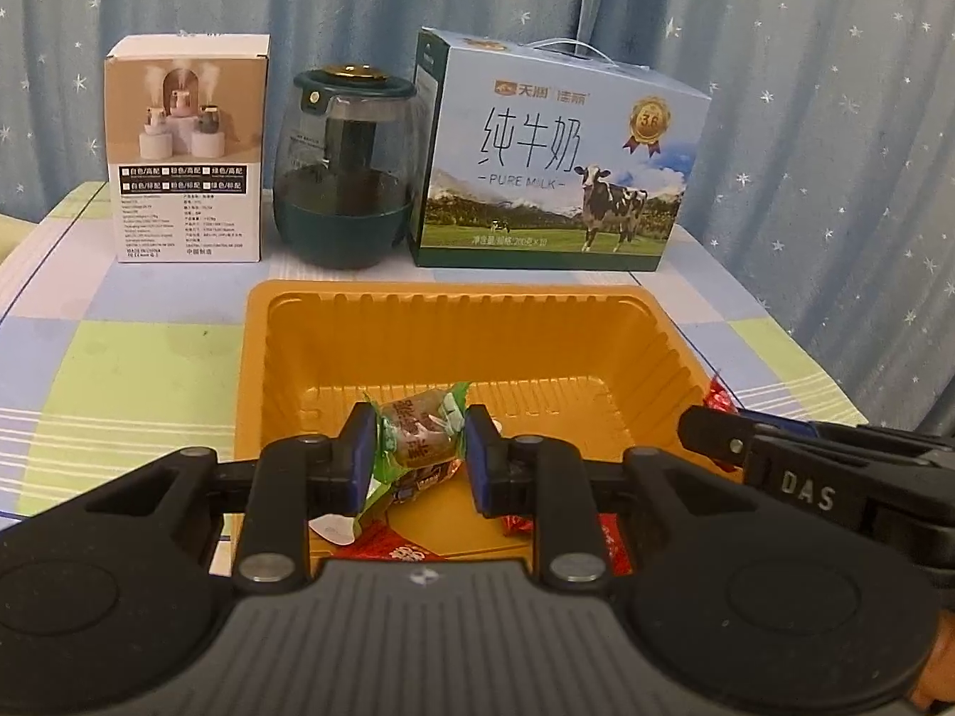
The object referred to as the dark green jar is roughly 17.2 cm long.
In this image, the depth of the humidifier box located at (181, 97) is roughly 36.3 cm.
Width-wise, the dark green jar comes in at 11.8 cm.
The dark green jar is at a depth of 41.0 cm.
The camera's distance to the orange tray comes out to 37.2 cm.
